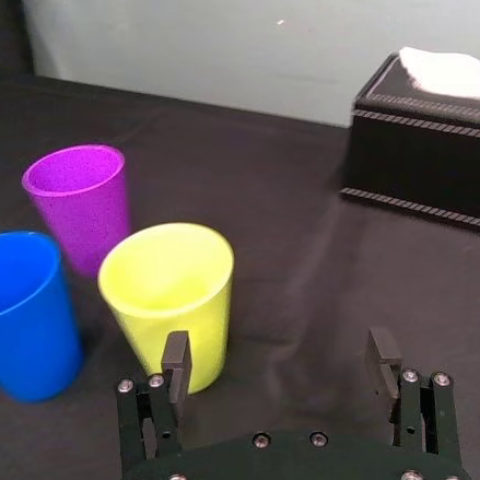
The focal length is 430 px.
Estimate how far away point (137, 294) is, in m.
0.23
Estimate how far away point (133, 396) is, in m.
0.15
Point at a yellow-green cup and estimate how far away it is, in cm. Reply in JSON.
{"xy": [165, 279], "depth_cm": 24.8}
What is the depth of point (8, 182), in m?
0.43
